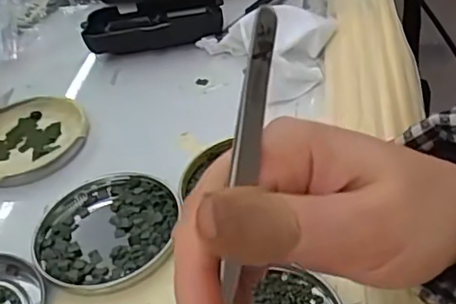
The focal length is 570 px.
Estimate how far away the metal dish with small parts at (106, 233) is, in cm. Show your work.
Endpoints: (35, 234), (171, 233)
True span ≈ 7.6 cm
Apparent span = √((171 - 35)² + (234 - 233)²) = 136 px
Depth = focal length · true span / apparent span = 570 · 7.6 / 136 = 31.9 cm
